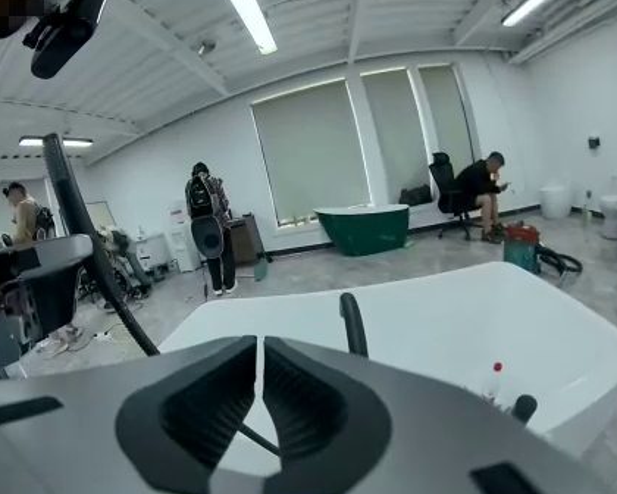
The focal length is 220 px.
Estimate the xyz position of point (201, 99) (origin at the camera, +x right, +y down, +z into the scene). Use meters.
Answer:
(-1.587, -2.346, 2.764)

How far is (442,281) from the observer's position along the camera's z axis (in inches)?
37.28

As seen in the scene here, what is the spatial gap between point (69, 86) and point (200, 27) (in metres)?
1.72

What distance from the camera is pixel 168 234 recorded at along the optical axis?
3.66 metres

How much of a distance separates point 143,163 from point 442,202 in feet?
16.81

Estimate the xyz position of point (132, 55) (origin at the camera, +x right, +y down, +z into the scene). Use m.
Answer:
(-1.749, -2.056, 1.360)

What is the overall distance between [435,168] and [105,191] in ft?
20.54

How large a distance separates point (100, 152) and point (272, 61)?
3.95 meters

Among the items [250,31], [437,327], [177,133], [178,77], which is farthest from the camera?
[177,133]

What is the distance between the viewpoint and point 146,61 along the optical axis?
154.9cm

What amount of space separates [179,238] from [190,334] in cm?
324.5

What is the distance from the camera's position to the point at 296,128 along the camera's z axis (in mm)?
3272

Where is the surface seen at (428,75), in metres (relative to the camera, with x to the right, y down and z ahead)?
(2.047, -2.608, 2.868)

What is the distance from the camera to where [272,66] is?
264.6cm

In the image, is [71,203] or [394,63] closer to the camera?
[71,203]

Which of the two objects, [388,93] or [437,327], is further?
[388,93]

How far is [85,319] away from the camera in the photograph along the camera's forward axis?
1968 millimetres

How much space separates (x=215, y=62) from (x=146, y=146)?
2252mm

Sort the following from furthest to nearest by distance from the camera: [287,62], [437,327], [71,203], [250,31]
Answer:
[287,62], [250,31], [437,327], [71,203]

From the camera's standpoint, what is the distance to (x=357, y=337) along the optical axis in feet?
0.97

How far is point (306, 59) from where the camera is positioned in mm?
2613

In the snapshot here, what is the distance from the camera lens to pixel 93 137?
8.480 ft

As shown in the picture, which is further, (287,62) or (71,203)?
(287,62)
